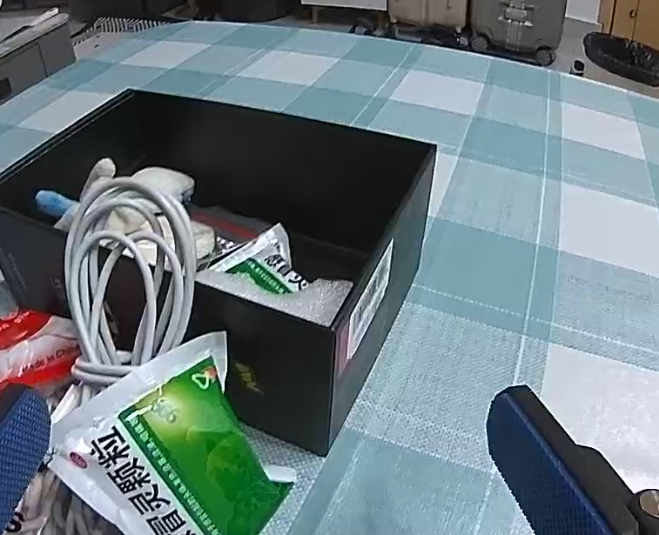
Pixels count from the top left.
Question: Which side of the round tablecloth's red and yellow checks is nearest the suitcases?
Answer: The checks are teal and white.

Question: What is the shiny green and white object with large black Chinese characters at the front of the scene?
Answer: It is a sealed packet with printed Chinese labelling.

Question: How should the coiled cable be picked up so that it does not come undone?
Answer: Grip all the loops together.

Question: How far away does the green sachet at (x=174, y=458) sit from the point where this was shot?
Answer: around 13.8 cm

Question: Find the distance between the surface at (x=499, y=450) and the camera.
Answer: around 10.6 cm

